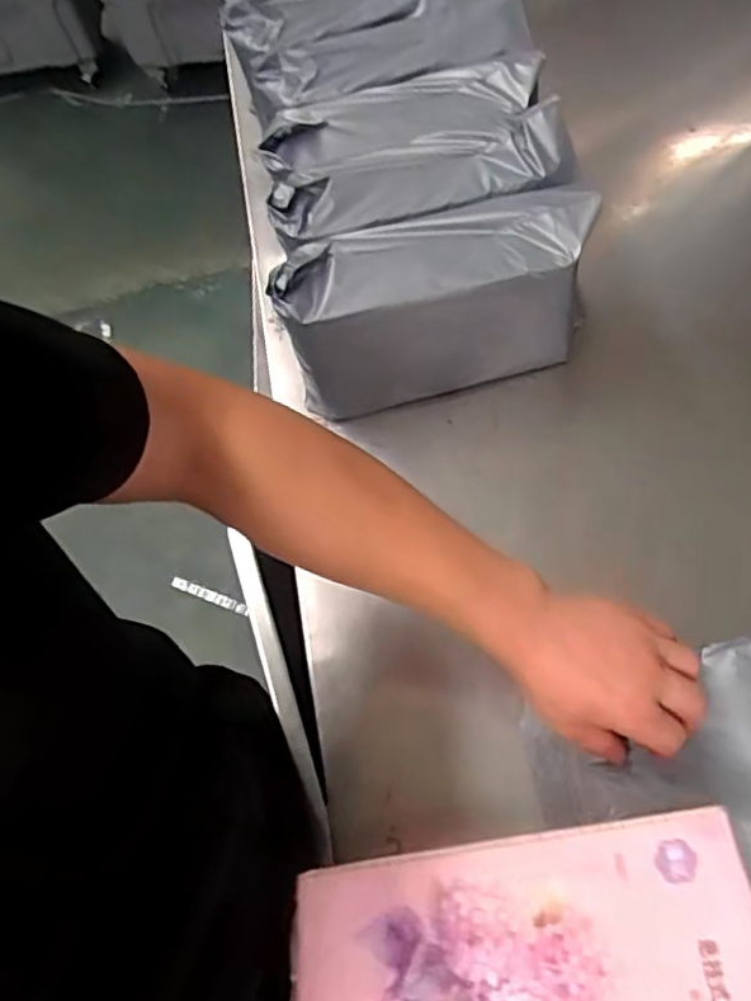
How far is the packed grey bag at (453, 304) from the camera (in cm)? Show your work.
Opposite edges: (267, 293), (599, 210)
Real span ≈ 28.4 cm
Apparent span = √((599 − 267)² + (293 − 210)²) = 342 px
Focal length ≈ 760 px
Distance = focal length × real span ÷ apparent span = 760 × 28.4 ÷ 342 = 63.1 cm
